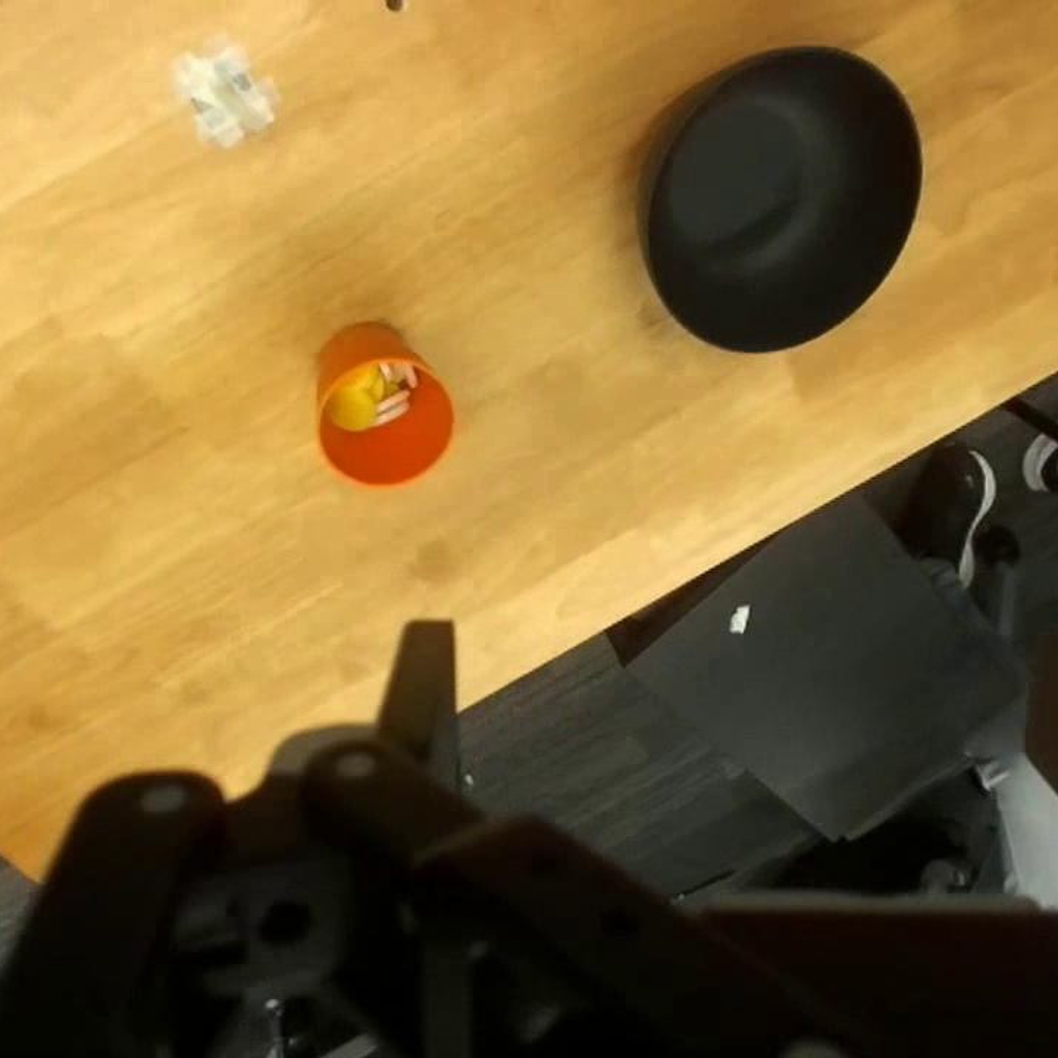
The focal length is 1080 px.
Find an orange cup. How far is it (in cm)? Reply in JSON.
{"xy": [397, 450], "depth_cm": 62.0}
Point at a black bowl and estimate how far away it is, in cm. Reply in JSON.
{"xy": [782, 199], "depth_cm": 66.9}
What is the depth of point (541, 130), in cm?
61.2
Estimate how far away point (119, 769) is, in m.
0.766
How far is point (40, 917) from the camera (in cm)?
9.2
